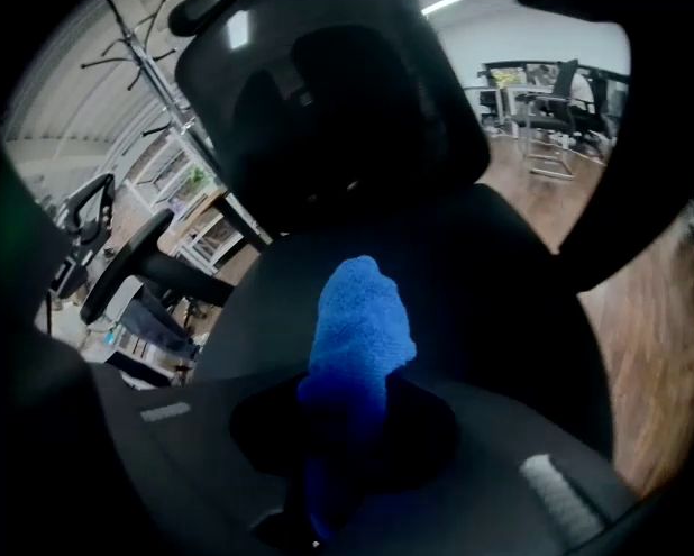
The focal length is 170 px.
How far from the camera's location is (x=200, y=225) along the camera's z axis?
7.232 ft

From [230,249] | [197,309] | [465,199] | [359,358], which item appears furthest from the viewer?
[230,249]

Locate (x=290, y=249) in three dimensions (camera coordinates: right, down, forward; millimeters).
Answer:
(-110, -55, 319)

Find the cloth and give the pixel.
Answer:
[358, 319]

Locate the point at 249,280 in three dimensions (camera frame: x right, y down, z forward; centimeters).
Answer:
(-19.1, 0.5, 30.8)

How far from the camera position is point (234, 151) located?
0.241 meters

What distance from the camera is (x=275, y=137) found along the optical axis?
0.725ft

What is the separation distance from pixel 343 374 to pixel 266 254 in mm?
346

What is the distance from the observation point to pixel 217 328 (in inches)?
9.89

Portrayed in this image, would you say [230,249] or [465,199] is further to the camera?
[230,249]

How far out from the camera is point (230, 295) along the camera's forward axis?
302 millimetres

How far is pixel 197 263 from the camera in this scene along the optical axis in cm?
211.1

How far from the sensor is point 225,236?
2.405 meters

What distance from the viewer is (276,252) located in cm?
33.9

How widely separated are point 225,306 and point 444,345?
0.355 meters

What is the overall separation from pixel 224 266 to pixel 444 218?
278.6 centimetres

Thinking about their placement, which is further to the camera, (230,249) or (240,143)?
(230,249)
